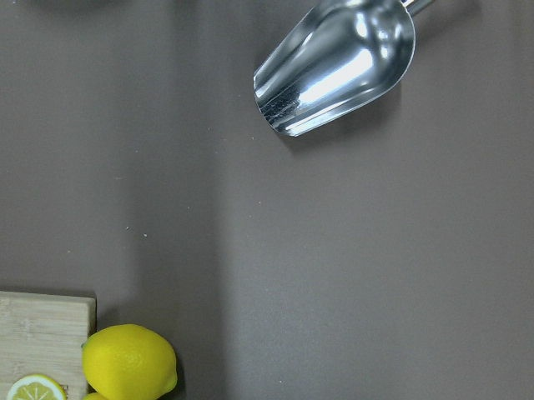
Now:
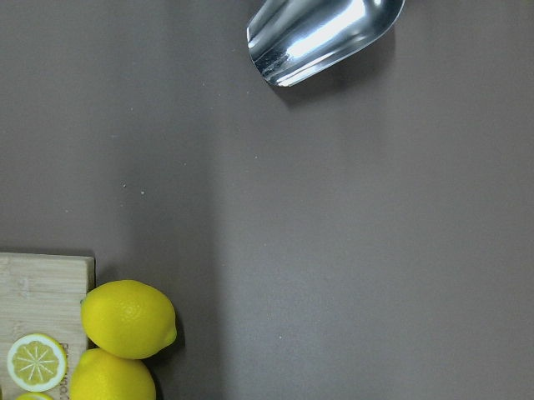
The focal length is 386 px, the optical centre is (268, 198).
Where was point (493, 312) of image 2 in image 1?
[493, 362]
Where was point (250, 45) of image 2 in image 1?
[258, 93]
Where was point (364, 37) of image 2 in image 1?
[373, 88]
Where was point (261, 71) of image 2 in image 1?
[267, 117]
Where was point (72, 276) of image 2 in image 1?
[73, 318]
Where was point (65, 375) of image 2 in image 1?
out of view
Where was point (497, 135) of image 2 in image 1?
[501, 186]
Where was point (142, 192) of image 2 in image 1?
[144, 235]
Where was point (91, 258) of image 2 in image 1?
[92, 300]
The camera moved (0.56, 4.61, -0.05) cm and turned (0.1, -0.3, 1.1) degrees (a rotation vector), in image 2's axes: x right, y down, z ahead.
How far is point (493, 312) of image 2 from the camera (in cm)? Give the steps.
Same point in image 1: (493, 362)
Lens distortion: small
Without the rotation = (493, 362) rotated by (-0.1, 0.3, -1.1) degrees = (499, 359)
Disparity in y = 359 − 312 = 47 px
Pixels from centre = 359 − 198 = 161 px
Depth = (focal length × move down − pixels from centre × move ahead) / disparity = (386 × 4.61 − 161 × (-0.05)) / 47 = (1779.46 − (-8.05)) / 47 = 1787.51 / 47 = 38.0 cm
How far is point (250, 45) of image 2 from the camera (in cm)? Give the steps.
Same point in image 1: (258, 93)
Lens distortion: small
Without the rotation = (258, 93) rotated by (-0.1, 0.3, -1.1) degrees = (258, 94)
Disparity in y = 94 − 45 = 49 px
Pixels from centre = 94 − 198 = -104 px
Depth = (focal length × move down − pixels from centre × move ahead) / disparity = (386 × 4.61 − (-104) × (-0.05)) / 49 = (1779.46 − 5.2) / 49 = 1774.26 / 49 = 36.2 cm
